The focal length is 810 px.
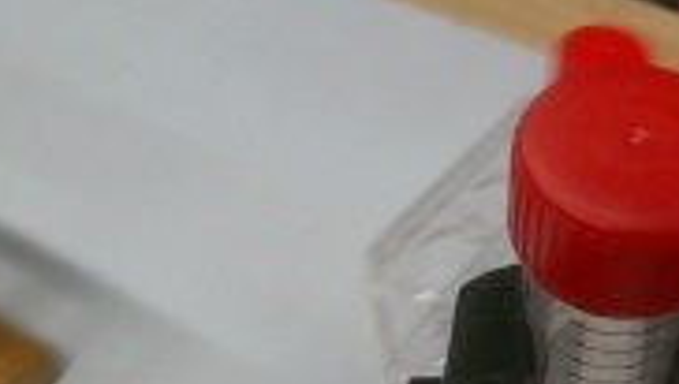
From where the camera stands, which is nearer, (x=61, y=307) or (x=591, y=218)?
(x=591, y=218)

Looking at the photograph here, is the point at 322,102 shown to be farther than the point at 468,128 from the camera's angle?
Yes

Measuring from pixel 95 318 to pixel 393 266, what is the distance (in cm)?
13.9

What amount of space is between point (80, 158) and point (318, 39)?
0.392 feet

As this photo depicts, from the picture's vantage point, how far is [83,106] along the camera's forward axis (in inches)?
15.34

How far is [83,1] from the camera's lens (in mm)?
451

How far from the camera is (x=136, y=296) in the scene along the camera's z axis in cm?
30.4

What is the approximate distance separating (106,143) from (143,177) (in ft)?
0.096

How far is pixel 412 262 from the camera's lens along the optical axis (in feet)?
0.669

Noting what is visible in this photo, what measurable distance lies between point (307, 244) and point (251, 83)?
0.342ft

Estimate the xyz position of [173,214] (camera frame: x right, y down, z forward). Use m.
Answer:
(-0.061, 0.010, 0.332)

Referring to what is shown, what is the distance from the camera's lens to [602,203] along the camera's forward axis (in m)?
0.060

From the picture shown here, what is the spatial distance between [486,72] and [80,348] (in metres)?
0.204

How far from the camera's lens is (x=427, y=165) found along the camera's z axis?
334 millimetres

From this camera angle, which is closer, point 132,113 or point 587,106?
point 587,106

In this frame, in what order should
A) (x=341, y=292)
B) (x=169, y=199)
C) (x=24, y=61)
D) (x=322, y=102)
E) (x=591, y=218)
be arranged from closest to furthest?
(x=591, y=218), (x=341, y=292), (x=169, y=199), (x=322, y=102), (x=24, y=61)

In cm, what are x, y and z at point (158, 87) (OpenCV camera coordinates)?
(-7.7, -4.5, 39.2)

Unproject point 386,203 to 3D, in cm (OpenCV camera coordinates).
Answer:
(1.9, 0.5, 32.1)

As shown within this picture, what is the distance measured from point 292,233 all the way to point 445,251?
12.0 cm

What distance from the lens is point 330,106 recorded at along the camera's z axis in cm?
36.9

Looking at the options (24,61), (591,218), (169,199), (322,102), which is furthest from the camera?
(24,61)

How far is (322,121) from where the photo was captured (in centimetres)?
36.2

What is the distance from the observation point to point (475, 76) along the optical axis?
372 mm
